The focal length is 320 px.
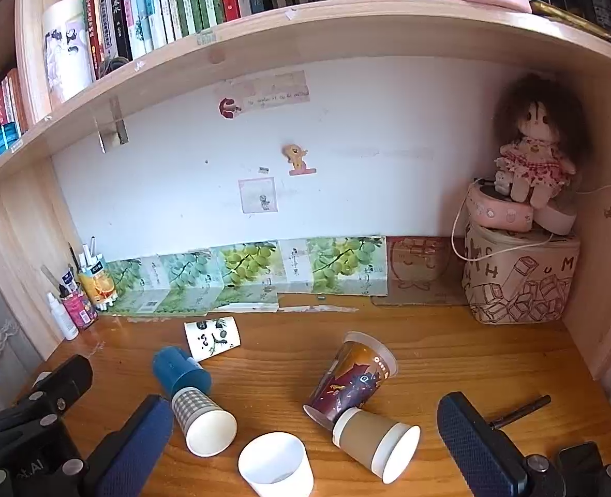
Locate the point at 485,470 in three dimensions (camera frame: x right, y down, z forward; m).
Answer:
(0.052, 0.060, 0.063)

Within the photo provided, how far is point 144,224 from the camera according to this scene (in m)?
0.677

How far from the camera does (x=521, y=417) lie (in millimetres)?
303

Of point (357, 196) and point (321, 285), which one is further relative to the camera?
point (321, 285)

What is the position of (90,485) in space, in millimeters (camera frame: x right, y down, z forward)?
(-55, 56, 49)

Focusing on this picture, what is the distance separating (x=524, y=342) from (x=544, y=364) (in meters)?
0.056

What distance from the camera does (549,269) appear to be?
400 millimetres

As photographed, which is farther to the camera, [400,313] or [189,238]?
[189,238]

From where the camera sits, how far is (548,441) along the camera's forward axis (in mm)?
262

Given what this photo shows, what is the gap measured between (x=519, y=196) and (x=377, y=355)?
0.334 metres

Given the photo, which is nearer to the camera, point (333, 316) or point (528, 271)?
point (528, 271)

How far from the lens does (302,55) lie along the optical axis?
0.393 metres

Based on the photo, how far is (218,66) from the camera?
34.7 centimetres

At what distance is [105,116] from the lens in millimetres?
424

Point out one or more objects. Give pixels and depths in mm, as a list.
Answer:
- black pen (522, 412): 303 mm
- white cup (278, 469): 249 mm
- checked cup (200, 417): 321 mm
- printed cup (348, 382): 348 mm
- brown cup (376, 443): 273 mm

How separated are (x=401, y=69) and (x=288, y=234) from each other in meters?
0.377

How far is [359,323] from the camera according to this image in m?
0.535

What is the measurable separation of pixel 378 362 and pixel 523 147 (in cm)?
39.7
